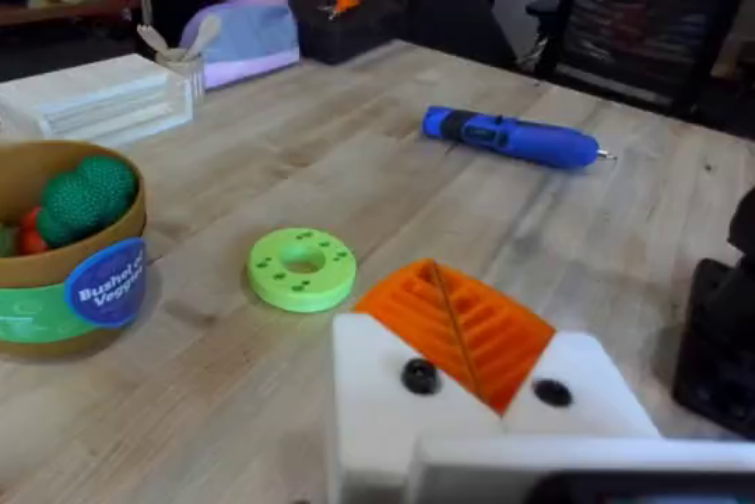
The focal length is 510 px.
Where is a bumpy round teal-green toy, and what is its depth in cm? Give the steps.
Position in the image: (87, 196)
Opposite edges: (37, 225), (131, 171)
Size in pixels = sqrt((131 - 37)^2 + (225 - 171)^2) = 108 px
Actual size: about 7.0 cm
Distance = focal length * actual size / size in pixels = 510 * 7.0 / 108 = 33.1 cm
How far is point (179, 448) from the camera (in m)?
0.308
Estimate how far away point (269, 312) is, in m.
0.401
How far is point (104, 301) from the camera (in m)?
0.333
